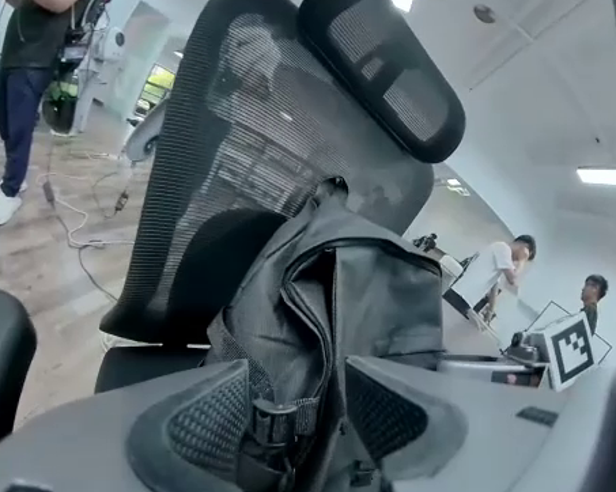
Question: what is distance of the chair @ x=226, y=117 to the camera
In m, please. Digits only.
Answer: 0.208

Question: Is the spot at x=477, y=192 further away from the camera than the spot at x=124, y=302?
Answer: yes

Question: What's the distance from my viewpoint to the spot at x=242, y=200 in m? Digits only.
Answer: 0.259

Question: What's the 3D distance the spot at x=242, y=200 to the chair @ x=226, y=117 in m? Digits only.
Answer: 0.104

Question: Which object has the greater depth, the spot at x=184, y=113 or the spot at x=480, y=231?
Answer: spot at x=480, y=231

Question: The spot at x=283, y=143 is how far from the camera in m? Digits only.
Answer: 0.260

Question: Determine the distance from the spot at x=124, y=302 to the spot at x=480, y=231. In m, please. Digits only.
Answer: 5.206

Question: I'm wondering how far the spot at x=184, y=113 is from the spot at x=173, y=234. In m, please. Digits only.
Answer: 0.140

